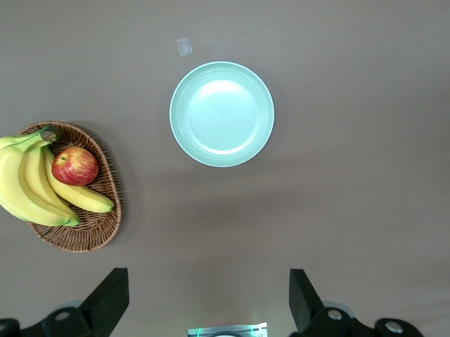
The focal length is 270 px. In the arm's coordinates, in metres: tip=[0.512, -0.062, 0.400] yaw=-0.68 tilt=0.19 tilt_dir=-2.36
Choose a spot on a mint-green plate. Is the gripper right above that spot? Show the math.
Mint-green plate: pixel (222, 114)
Spot straight below the gripper: (225, 149)
Offset right in the picture ≈ -0.005 m
Offset up in the picture ≈ 0.069 m
Picture right, in the arm's axes = (cos(yaw), sin(yaw)) = (cos(-0.68), sin(-0.68)) = (0.778, -0.629)
Picture up, in the arm's axes = (-sin(yaw), cos(yaw)) = (0.629, 0.778)
Move = offset right × picture right + offset up × picture up = -0.005 × (0.778, -0.629) + 0.069 × (0.629, 0.778) = (0.040, 0.057) m
Goal = tip + move = (0.512, -0.062) + (0.040, 0.057) = (0.552, -0.005) m
Distance to move = √(0.040² + 0.057²) = 0.070 m
Lined up (within 0.02 m)? 0.070 ≥ 0.02, so no
